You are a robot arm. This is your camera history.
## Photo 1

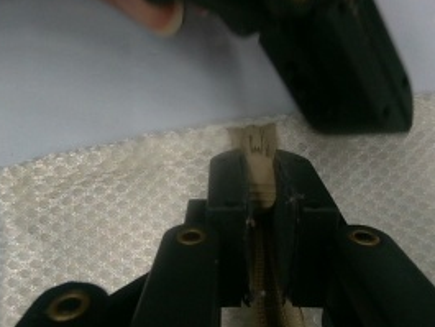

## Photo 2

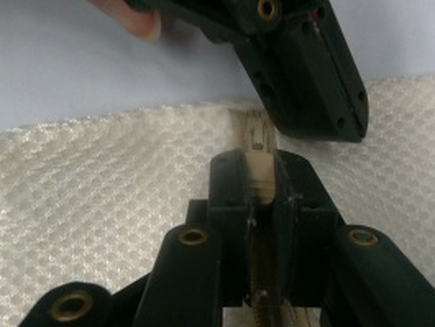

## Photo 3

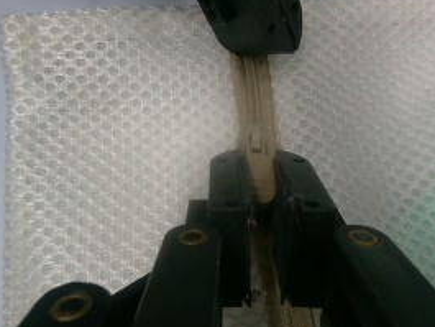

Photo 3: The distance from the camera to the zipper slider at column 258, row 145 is 10.1 centimeters.
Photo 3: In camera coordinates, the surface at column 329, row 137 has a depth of 12.3 centimeters.
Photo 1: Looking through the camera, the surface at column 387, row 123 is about 8.5 centimeters away.
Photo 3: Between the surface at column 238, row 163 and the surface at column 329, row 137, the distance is 4.5 centimeters.
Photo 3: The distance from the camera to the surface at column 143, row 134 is 12.1 centimeters.
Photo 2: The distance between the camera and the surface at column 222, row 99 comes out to 12.7 centimeters.
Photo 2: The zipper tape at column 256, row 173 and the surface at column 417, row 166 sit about 6.1 centimeters from each other.
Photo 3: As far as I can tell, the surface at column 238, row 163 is 9.3 centimeters from the camera.
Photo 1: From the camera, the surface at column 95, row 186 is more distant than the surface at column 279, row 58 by 3.1 centimeters.
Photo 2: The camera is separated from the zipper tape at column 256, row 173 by 9.4 centimeters.
